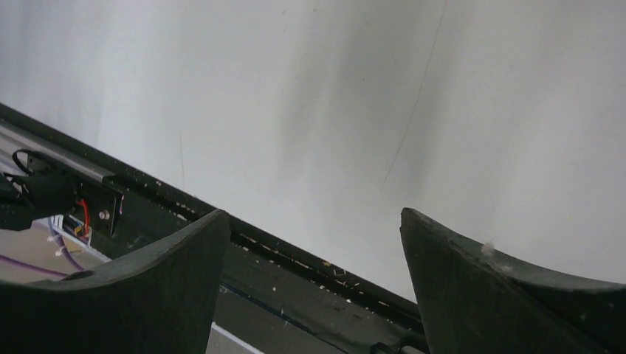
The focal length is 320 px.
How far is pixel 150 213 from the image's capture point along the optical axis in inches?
17.02

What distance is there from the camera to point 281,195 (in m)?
0.359

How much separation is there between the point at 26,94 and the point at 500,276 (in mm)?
678

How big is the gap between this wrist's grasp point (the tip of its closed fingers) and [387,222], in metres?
0.187

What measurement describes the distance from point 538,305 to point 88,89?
555 millimetres

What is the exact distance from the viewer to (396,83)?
0.977 ft

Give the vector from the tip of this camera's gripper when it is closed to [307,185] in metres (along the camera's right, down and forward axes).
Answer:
(-0.008, -0.009, 0.196)

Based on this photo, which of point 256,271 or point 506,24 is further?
point 256,271

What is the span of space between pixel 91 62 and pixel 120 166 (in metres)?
0.149

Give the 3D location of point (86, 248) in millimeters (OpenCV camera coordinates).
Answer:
(-358, 111, 492)

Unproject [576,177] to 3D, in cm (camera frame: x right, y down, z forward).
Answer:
(21.4, -0.1, 25.7)

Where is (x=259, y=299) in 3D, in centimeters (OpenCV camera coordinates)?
(-6.8, 14.7, 38.6)

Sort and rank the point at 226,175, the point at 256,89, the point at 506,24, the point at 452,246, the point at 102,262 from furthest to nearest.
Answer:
the point at 102,262 → the point at 226,175 → the point at 256,89 → the point at 506,24 → the point at 452,246

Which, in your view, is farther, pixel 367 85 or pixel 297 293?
pixel 297 293

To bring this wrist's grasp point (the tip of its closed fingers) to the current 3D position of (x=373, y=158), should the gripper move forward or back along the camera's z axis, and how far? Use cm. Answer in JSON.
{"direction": "forward", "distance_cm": 16.6}

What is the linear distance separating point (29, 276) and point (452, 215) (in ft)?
2.256

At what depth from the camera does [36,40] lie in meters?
0.472

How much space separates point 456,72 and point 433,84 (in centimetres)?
2.1

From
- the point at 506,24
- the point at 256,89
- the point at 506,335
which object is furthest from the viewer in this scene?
the point at 256,89

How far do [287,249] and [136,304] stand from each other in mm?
302

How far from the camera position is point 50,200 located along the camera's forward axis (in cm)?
42.9

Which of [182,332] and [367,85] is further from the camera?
[367,85]

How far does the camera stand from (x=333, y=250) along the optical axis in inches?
13.61

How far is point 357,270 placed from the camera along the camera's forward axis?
0.338 metres

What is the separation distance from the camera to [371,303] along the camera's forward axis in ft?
1.113

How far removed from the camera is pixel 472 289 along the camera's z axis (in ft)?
0.270

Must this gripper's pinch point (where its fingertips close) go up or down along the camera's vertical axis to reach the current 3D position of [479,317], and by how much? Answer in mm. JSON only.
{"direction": "down", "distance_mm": 18}
